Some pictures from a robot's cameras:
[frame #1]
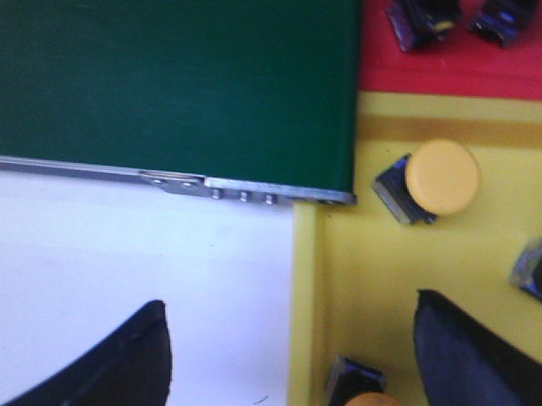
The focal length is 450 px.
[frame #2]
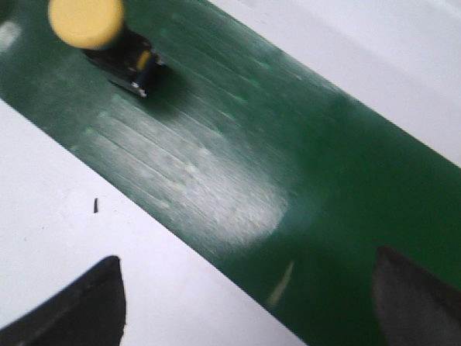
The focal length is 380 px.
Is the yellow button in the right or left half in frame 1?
right
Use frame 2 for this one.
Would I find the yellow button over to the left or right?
left
